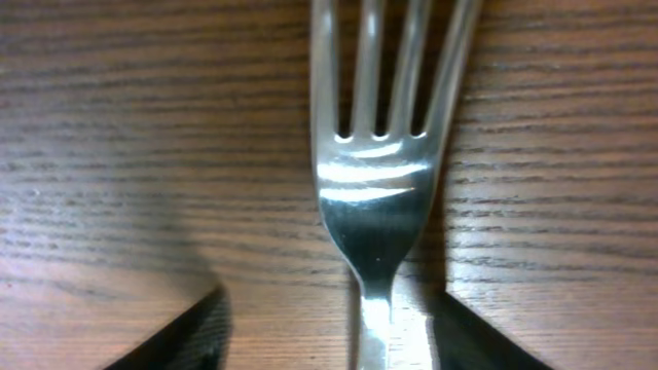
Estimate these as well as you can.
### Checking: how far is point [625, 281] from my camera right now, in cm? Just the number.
9.1

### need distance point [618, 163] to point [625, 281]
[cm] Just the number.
4.1

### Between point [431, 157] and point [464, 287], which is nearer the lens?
point [431, 157]

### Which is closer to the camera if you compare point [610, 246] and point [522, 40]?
point [522, 40]

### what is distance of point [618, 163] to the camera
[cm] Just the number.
7.2

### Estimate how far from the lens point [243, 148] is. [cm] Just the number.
7.1

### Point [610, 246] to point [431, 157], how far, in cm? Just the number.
5.9

